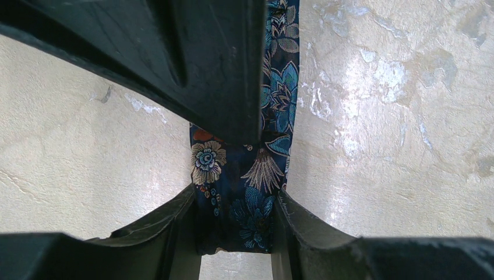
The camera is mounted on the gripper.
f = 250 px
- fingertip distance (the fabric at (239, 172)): 4cm.
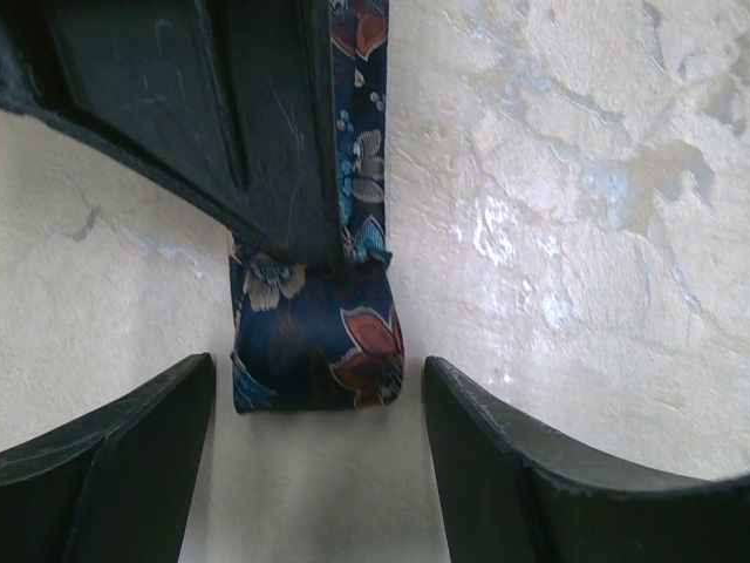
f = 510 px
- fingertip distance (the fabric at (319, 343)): 2cm.
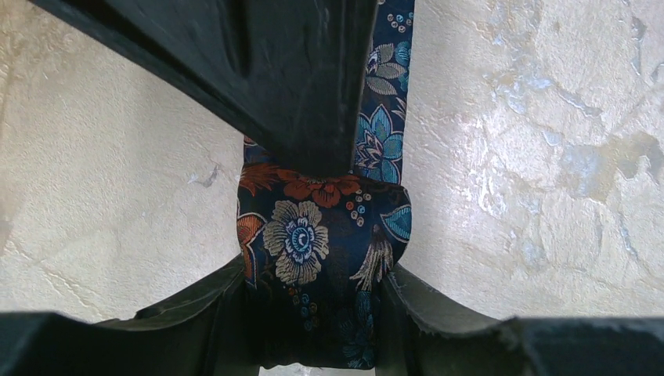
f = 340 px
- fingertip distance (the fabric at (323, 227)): 5cm.
